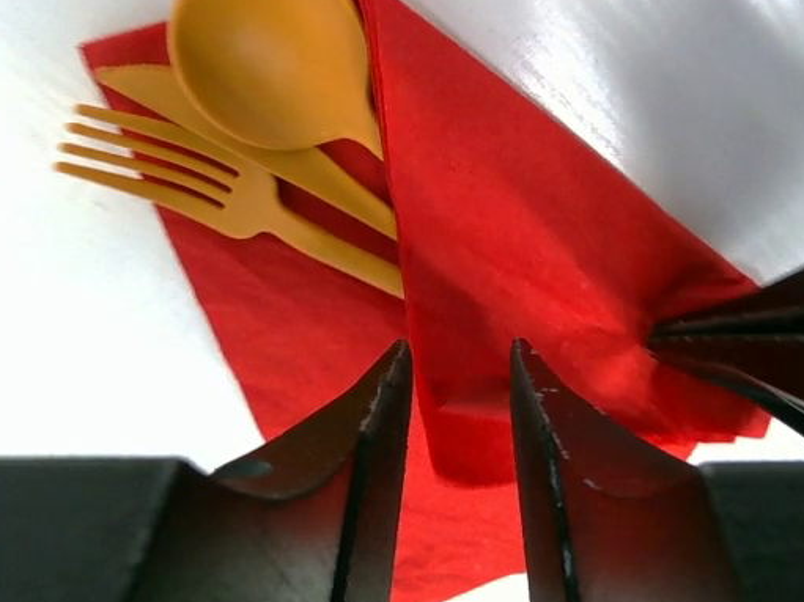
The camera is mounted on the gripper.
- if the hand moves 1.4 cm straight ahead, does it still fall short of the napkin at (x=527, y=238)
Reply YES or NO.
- YES.
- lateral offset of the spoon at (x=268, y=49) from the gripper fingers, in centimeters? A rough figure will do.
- Left by 4 cm.
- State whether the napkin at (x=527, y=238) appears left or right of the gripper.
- Right.
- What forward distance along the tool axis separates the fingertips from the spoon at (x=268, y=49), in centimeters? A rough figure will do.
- Roughly 5 cm.
